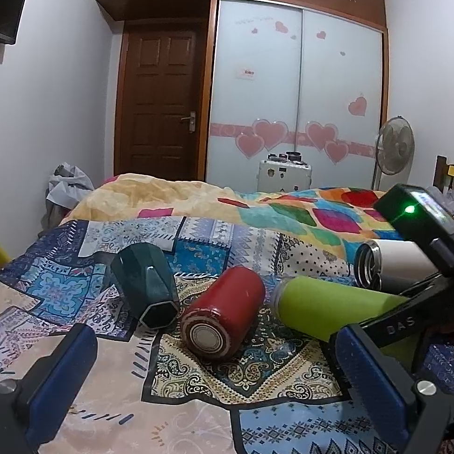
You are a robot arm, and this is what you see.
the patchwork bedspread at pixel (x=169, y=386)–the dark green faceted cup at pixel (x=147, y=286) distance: 11 centimeters
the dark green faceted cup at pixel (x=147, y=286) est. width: 6 centimeters
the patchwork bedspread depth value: 22 centimeters
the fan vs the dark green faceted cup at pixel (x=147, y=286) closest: The dark green faceted cup
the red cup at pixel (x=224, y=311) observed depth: 25 centimeters
